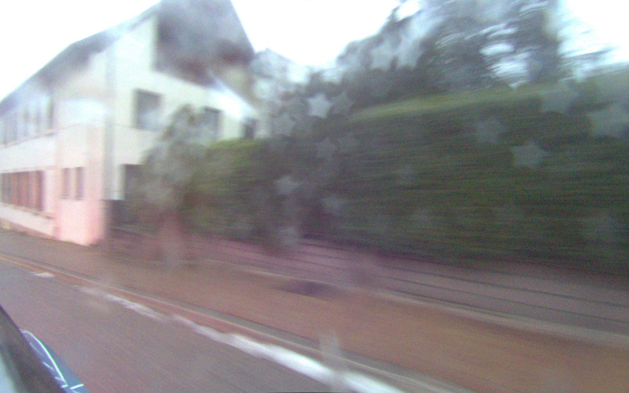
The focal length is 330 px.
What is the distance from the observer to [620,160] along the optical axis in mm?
2795

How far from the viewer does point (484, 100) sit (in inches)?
137

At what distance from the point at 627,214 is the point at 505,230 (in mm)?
904

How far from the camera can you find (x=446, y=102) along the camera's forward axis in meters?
3.76

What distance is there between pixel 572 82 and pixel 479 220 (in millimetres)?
1548

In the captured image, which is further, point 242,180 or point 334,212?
point 242,180

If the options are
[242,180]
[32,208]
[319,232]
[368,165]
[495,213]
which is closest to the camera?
[495,213]

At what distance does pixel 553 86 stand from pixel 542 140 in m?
0.67

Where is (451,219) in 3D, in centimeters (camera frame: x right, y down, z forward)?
(157, 26, 363)

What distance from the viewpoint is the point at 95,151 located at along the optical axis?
9.90 m

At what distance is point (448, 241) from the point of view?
11.9 feet

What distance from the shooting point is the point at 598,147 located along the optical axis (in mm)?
2912

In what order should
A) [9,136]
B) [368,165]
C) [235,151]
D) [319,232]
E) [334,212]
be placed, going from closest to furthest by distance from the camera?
[368,165]
[334,212]
[319,232]
[235,151]
[9,136]

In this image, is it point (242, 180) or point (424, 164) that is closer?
point (424, 164)

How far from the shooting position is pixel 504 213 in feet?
10.8

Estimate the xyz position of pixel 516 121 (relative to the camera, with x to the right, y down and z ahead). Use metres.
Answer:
(2.08, -0.72, 3.29)

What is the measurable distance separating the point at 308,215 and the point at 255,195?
122 cm

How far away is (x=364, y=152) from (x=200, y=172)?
11.9ft

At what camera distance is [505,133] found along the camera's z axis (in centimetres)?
332

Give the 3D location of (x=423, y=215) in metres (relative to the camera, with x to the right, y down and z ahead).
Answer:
(1.33, 0.23, 3.82)

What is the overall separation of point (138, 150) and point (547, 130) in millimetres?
11126

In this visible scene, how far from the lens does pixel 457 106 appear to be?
3.64 meters

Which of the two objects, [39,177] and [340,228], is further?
[39,177]
